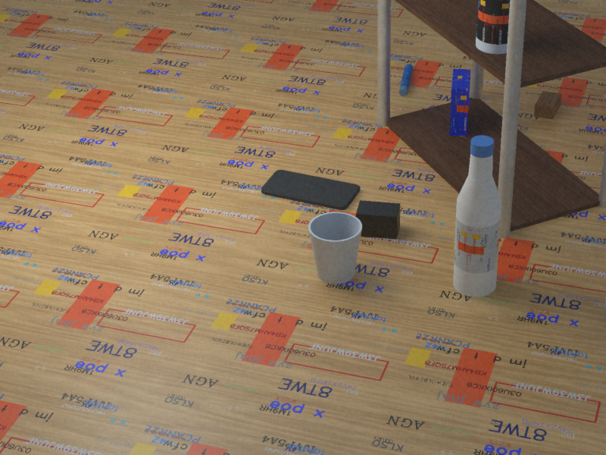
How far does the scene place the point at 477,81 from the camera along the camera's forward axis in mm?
2230

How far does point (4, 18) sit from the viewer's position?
103.06 inches

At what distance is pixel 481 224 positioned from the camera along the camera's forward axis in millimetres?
1711

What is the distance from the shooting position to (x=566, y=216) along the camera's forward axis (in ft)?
6.368

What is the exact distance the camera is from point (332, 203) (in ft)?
6.481

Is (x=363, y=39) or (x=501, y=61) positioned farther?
(x=363, y=39)

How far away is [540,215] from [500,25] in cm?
29.9

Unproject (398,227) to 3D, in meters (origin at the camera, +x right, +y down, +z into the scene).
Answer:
(0.142, 0.001, 1.907)

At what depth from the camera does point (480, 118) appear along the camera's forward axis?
7.181ft

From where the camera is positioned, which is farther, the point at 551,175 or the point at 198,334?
the point at 551,175

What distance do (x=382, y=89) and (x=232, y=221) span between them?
0.383 metres

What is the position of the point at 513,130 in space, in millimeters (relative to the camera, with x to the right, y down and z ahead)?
(295, -137, 1798)

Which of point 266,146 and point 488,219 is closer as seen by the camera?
point 488,219

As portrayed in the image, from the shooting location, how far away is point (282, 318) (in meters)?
1.749

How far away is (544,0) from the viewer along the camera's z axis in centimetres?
261.4

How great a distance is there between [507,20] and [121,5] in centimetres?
107.8

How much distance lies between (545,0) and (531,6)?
65.2 centimetres
